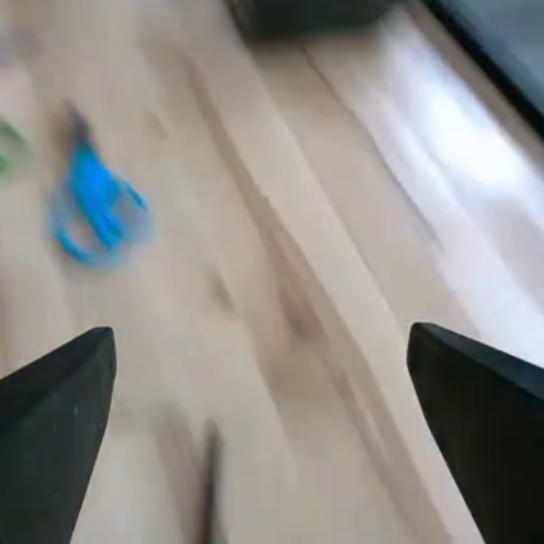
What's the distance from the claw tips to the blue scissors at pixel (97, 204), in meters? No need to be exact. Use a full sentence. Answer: The Euclidean distance from the gripper fingertips to the blue scissors at pixel (97, 204) is 0.22 m.
